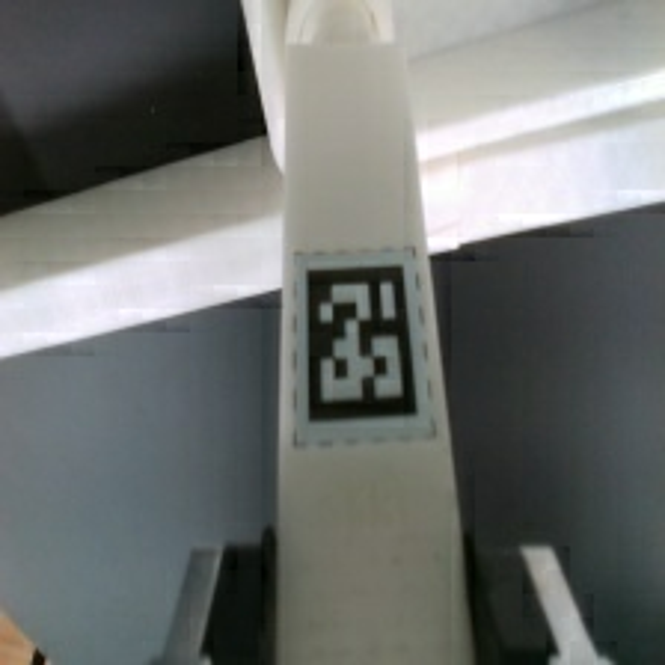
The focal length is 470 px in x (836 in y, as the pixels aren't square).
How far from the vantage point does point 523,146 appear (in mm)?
156

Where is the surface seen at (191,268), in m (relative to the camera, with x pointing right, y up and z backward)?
(-0.055, 0.013, -0.178)

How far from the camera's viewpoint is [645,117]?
15.0 cm

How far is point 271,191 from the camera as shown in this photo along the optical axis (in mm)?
174

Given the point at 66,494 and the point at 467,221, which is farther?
the point at 66,494

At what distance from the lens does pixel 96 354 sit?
0.814ft

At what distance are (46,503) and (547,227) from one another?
317mm

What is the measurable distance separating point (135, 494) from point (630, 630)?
38.3 centimetres

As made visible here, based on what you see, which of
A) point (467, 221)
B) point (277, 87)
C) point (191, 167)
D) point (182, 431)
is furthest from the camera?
point (182, 431)

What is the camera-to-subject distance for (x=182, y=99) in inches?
7.18

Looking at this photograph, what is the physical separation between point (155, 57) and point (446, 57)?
107 millimetres

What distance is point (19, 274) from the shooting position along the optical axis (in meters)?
0.189

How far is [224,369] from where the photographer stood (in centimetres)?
25.1

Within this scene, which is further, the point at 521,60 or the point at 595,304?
the point at 595,304

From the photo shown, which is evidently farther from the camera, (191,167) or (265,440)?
(265,440)

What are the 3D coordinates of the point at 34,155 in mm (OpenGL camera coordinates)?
(-126, 40, -195)

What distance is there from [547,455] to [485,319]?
0.085 metres

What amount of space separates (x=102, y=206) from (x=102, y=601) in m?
0.249

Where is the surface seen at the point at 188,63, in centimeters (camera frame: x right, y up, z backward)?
(-5.6, 5.5, -17.6)

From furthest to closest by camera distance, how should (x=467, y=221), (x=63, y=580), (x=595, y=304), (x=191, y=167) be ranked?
(x=63, y=580) > (x=595, y=304) > (x=191, y=167) > (x=467, y=221)

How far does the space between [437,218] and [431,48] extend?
0.113 ft

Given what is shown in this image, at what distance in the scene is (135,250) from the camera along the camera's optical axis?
0.178 meters

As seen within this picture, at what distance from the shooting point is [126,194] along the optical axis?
0.194 metres
